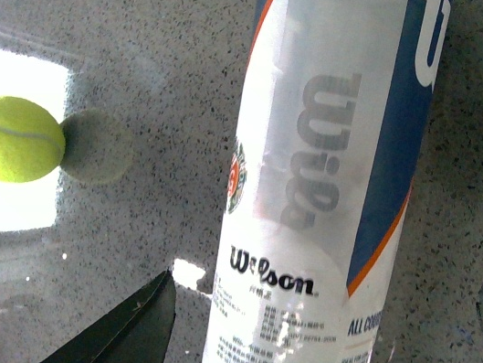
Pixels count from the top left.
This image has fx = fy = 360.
how far ahead along the gripper direction is the ball at (30, 137)
In centimeters, please. Leave out the unit.
17.1
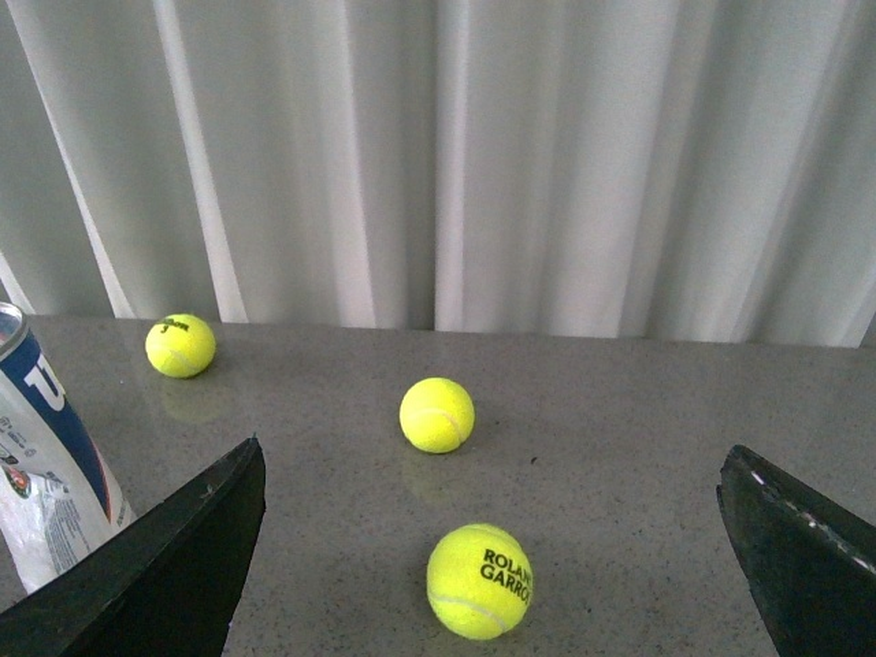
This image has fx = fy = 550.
how far ahead along the gripper direction is the can at (65, 505)
In centimeters, please. Leave out the unit.
12.6
